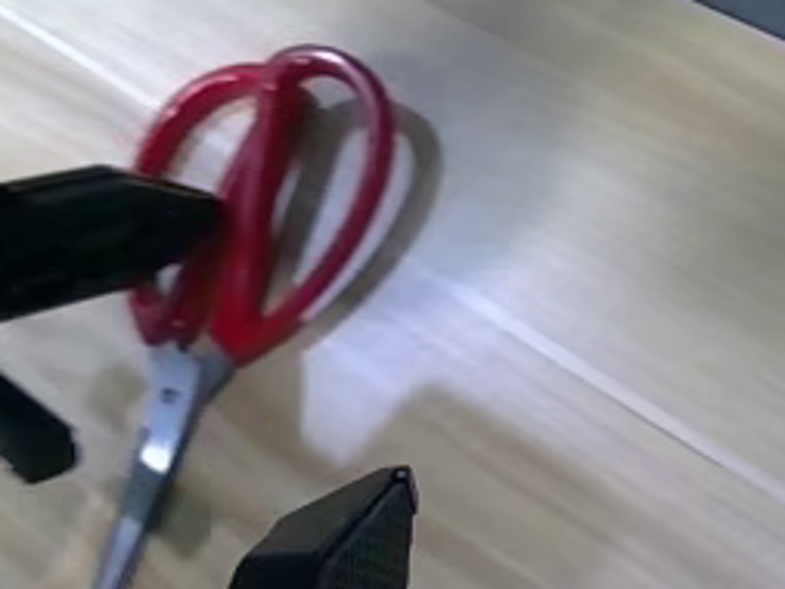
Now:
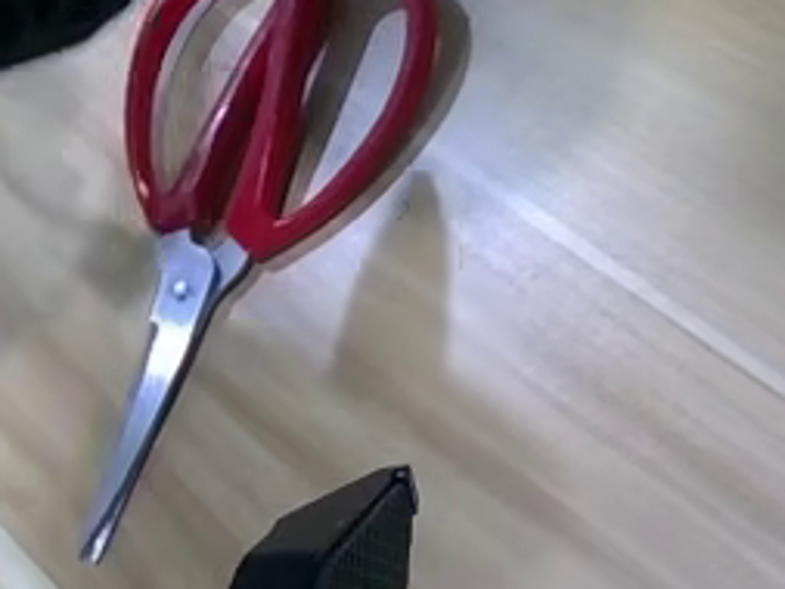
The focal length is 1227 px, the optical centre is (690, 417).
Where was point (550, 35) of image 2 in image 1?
[491, 141]
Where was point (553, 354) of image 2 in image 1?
[503, 432]
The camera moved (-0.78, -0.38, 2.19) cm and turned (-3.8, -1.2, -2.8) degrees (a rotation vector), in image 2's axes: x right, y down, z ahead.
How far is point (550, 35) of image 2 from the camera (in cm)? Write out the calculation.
In image 1: (491, 141)
Lens distortion: small
Corrected for the turn = (491, 141) rotated by (3.8, 1.2, 2.8) degrees = (530, 46)
Shift in x = 530 - 550 = -20 px
Pixels from centre = 530 - 690 = -160 px
Depth = (focal length * move right - pixels from centre * move ahead) / shift = (1227 * (-0.78) - (-160) * 2.19) / (-20) = (-957.06 - (-350.4)) / (-20) = -606.66 / (-20) = 30.3 cm
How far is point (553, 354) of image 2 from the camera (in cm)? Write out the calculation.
In image 1: (503, 432)
Lens distortion: small
Corrected for the turn = (503, 432) rotated by (3.8, 1.2, 2.8) degrees = (530, 342)
Shift in x = 530 - 553 = -23 px
Pixels from centre = 530 - 690 = -160 px
Depth = (focal length * move right - pixels from centre * move ahead) / shift = (1227 * (-0.78) - (-160) * 2.19) / (-23) = (-957.06 - (-350.4)) / (-23) = -606.66 / (-23) = 26.4 cm
